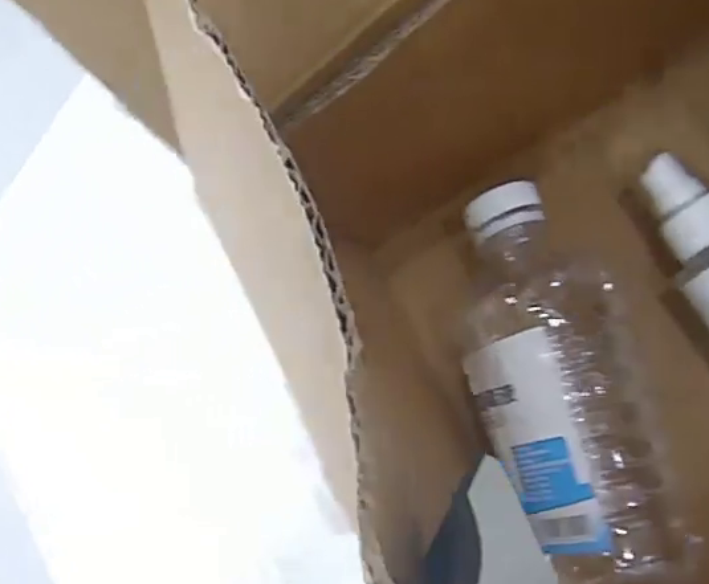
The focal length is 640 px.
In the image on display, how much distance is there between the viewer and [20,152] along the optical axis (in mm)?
1369

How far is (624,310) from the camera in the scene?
0.336 meters

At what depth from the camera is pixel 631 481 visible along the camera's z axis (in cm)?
30.9

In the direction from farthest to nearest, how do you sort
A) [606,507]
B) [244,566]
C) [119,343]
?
[119,343] → [244,566] → [606,507]

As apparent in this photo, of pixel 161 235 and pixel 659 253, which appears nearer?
pixel 659 253

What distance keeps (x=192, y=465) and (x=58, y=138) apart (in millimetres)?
282

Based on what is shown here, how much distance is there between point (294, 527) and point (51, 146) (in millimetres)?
353

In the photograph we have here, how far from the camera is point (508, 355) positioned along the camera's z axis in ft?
1.042

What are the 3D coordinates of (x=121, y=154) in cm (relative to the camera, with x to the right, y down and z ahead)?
(-16.6, -10.4, 46.4)

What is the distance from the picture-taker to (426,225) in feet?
1.215

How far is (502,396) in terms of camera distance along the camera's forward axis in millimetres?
318

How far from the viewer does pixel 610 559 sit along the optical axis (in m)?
0.300

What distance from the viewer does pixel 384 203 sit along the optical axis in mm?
335

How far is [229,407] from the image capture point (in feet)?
1.354

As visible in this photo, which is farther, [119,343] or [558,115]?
[119,343]

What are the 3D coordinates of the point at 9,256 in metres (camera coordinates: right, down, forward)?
(-0.287, -0.040, 0.506)

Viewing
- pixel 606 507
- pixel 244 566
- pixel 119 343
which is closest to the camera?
pixel 606 507

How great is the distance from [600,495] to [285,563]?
0.186 meters

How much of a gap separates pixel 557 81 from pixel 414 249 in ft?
0.328

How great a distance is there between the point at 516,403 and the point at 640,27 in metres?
0.155

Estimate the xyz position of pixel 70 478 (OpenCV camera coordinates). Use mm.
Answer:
(-220, 144, 461)

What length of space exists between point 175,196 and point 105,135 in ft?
0.280
